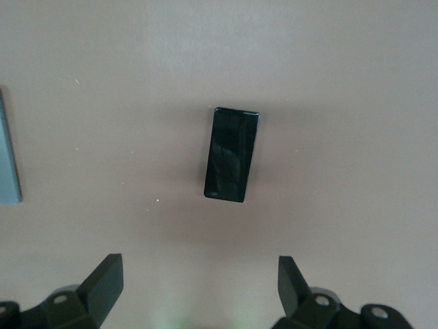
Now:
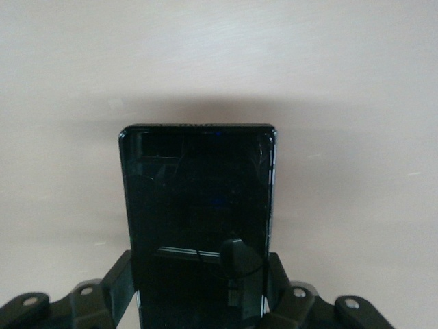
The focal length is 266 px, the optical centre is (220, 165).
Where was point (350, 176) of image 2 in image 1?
[182, 110]
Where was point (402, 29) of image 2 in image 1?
[188, 47]
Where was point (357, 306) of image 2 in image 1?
on the gripper
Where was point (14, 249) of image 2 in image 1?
[40, 155]
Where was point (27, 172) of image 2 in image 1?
[44, 117]
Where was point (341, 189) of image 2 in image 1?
[180, 117]
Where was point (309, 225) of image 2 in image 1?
[170, 134]
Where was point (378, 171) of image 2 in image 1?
[193, 107]
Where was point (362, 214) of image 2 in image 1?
[192, 128]
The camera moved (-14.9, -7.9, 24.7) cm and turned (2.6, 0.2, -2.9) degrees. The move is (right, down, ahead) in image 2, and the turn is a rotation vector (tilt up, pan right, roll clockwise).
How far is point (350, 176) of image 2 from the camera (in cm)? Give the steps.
In image 1: (182, 110)
Lens distortion: small
Without the rotation = (182, 110) rotated by (-2.6, -0.2, 2.9) degrees = (184, 121)
Shift in x = 184 - 350 = -166 px
Pixels from centre = 184 - 220 = -36 px
Depth = (focal length * move right - pixels from centre * move ahead) / shift = (266 * (-14.9) - (-36) * 24.7) / (-166) = (-3963.4 - (-889.2)) / (-166) = -3074.2 / (-166) = 18.5 cm
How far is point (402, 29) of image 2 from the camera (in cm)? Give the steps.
In image 1: (188, 47)
Lens distortion: small
Without the rotation = (188, 47) rotated by (-2.6, -0.2, 2.9) degrees = (193, 60)
Shift in x = 193 - 402 = -209 px
Pixels from centre = 193 - 220 = -27 px
Depth = (focal length * move right - pixels from centre * move ahead) / shift = (266 * (-14.9) - (-27) * 24.7) / (-209) = (-3963.4 - (-666.9)) / (-209) = -3296.5 / (-209) = 15.8 cm
